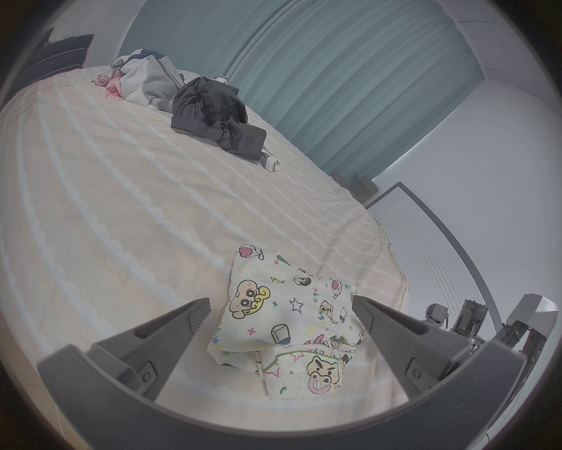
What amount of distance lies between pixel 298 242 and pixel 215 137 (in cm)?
36.7

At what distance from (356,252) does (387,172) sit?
1.328 meters

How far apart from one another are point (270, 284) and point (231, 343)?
0.275 feet

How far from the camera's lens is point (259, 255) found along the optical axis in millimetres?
218

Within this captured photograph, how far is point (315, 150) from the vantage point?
1.382m

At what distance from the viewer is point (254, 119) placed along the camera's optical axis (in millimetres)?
851

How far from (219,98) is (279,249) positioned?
42.1 centimetres

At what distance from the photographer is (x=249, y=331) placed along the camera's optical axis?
141 mm

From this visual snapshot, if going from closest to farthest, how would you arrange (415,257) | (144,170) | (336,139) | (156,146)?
(144,170) < (156,146) < (415,257) < (336,139)

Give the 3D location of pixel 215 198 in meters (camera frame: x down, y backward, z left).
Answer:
(-0.051, -0.281, 0.127)

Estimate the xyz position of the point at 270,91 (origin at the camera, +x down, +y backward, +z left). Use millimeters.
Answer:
(-1143, -1045, 87)

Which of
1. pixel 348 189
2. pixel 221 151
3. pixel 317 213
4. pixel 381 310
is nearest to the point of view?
pixel 381 310

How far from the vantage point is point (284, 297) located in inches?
7.42

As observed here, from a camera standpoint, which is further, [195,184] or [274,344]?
[195,184]

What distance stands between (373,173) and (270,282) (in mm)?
1801

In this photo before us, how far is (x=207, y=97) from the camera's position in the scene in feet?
0.988

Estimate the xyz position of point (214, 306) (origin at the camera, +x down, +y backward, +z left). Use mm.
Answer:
(105, -173, 85)

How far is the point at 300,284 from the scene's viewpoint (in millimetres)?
228

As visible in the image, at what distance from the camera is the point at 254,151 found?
43.6cm

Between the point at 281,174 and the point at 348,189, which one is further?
the point at 348,189

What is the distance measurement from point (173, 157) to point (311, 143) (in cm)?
135.6

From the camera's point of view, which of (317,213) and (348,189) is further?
(348,189)

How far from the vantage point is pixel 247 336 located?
13.8 centimetres
